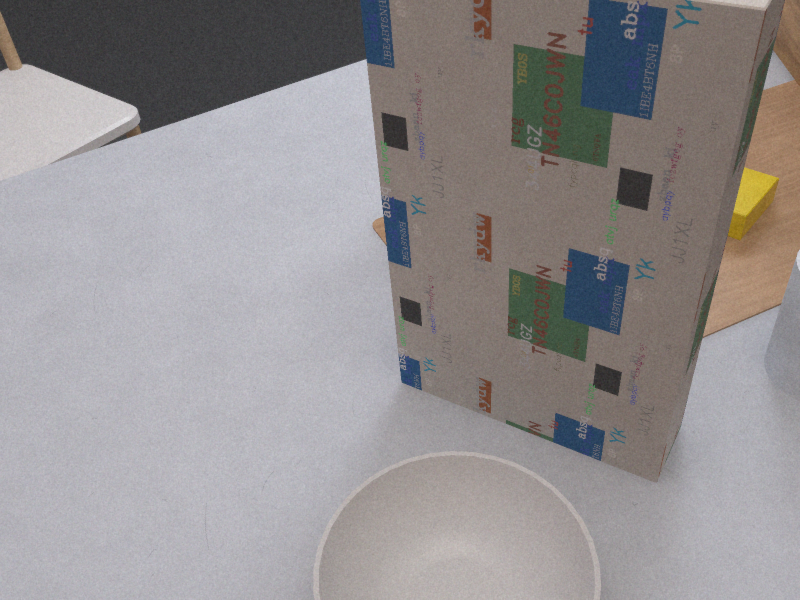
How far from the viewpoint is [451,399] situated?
0.581 meters

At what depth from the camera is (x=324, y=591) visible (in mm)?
434

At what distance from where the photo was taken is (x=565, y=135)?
1.298 feet

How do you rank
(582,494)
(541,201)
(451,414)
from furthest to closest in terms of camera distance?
(451,414) → (582,494) → (541,201)

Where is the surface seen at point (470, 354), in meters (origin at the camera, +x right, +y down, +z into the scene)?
(0.047, 0.036, 0.538)

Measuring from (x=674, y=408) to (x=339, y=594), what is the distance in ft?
0.723

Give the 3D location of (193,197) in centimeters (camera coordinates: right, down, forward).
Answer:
(-20.8, -10.3, 81.0)

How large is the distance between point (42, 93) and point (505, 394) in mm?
1399

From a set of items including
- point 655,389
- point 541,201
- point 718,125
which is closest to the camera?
point 718,125

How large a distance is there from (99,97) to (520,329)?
1.326 metres

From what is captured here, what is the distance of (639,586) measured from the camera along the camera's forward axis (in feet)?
1.538

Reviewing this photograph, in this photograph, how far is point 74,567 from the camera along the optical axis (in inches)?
19.91

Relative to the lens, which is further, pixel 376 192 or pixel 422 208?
pixel 376 192

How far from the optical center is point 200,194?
0.814 m

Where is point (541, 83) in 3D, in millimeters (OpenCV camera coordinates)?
(68, -103, 385)

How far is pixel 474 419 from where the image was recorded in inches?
22.46

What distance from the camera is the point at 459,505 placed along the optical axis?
49.5cm

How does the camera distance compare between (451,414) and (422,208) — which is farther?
(451,414)

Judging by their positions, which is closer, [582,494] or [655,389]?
[655,389]

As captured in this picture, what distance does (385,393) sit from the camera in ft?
1.952

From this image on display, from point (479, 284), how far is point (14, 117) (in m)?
1.347

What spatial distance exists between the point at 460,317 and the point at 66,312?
1.205ft

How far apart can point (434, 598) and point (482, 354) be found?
0.509 ft
